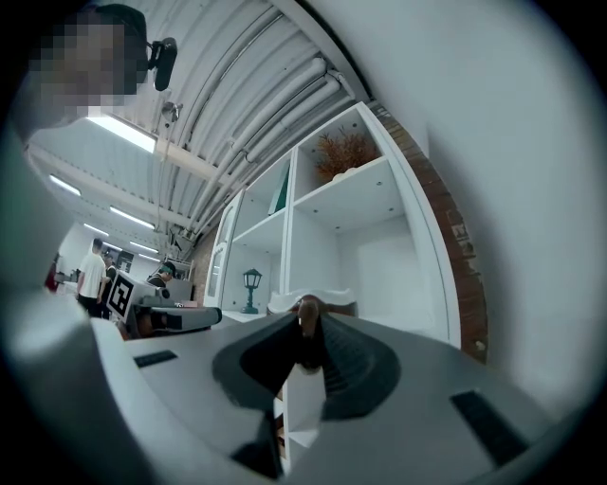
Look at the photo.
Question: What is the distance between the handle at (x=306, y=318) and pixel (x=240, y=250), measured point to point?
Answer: Roughly 63.8 centimeters

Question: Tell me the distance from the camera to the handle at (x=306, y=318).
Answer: Roughly 10.6 centimeters

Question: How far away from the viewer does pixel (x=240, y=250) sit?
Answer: Roughly 65.7 centimeters

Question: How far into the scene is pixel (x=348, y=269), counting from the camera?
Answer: Roughly 47.6 centimeters

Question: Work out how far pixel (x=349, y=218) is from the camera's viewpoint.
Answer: Roughly 43.8 centimeters

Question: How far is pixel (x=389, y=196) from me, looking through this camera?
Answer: Roughly 33.4 centimeters

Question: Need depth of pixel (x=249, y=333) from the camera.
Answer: Roughly 6.5 centimeters

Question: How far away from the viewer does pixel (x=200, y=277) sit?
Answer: Roughly 216.7 centimeters

